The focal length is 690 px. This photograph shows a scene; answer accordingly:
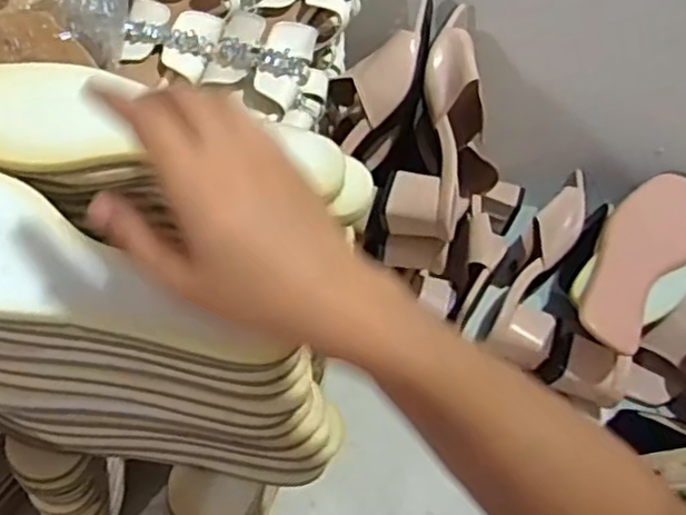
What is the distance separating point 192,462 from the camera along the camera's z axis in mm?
410

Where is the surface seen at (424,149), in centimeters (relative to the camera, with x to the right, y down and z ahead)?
(7.5, -11.0, 72.6)

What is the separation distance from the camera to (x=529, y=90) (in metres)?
0.803

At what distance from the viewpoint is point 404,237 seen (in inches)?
26.76

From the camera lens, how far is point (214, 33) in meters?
0.620

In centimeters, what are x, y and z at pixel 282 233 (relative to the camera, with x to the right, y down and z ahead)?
(-2.5, -1.0, 27.0)

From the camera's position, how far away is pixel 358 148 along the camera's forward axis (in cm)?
67.3

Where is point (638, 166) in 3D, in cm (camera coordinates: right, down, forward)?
(32.1, -10.3, 84.1)

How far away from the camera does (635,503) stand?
1.099 ft

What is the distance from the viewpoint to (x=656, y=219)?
29.08 inches

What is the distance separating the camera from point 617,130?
818 millimetres

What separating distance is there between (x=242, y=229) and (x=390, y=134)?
19.22 inches

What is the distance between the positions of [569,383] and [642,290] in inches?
4.30

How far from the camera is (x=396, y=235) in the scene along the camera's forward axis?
2.202ft
